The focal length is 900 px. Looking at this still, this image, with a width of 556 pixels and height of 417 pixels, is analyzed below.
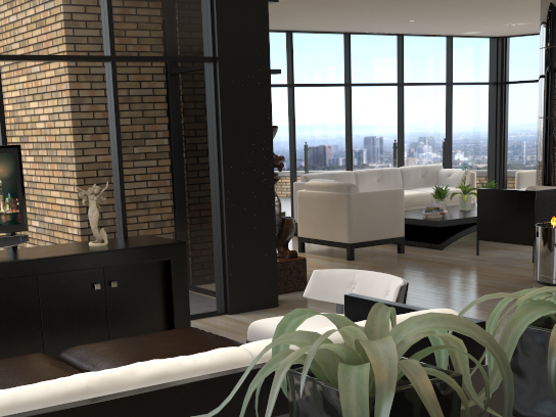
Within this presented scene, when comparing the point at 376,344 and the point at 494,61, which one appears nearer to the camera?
the point at 376,344

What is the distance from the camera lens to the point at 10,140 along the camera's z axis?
251 inches

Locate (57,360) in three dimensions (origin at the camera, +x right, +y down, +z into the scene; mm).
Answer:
(-1051, 720, 4230)

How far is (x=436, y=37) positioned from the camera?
13959 millimetres

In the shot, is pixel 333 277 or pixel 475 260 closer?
pixel 333 277

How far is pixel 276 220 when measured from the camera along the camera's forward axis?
27.1 feet

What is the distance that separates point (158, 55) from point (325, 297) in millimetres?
2671

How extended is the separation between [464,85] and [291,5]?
5273mm

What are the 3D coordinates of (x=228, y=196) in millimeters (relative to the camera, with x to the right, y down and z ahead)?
(-398, -89, 7282)

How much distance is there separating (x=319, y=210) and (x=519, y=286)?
294cm

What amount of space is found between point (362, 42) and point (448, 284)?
5.66 m

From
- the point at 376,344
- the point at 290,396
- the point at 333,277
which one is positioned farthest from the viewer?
the point at 333,277

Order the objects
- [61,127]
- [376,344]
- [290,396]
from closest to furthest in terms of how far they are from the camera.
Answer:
[376,344]
[290,396]
[61,127]

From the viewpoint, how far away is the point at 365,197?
33.3ft

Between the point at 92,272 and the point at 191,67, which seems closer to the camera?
the point at 92,272

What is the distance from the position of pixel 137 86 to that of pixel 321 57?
6209 millimetres

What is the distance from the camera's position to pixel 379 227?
405 inches

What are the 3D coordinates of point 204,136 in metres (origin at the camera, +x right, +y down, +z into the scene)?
(-0.58, -0.56, 7.25)

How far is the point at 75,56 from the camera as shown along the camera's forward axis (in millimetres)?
6560

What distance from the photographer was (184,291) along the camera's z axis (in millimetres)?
6314

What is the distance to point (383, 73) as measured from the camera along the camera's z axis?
44.0 feet

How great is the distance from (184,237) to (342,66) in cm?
642

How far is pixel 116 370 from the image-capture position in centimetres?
268
